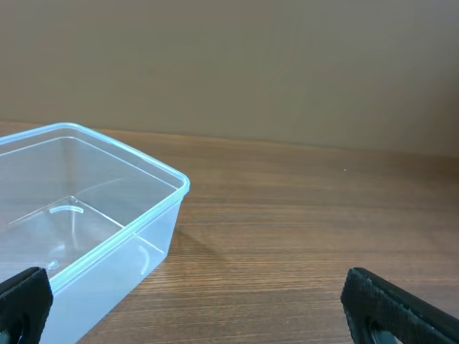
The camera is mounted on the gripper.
From the fingertips, how far forward (along the gripper axis) is the container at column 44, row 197? Report lengths in cm. A rough figure will do.
24 cm.

How far do the fingertips need to slide left or right to match up with the container? Report lengths in cm. A rough figure will do.
18 cm left.

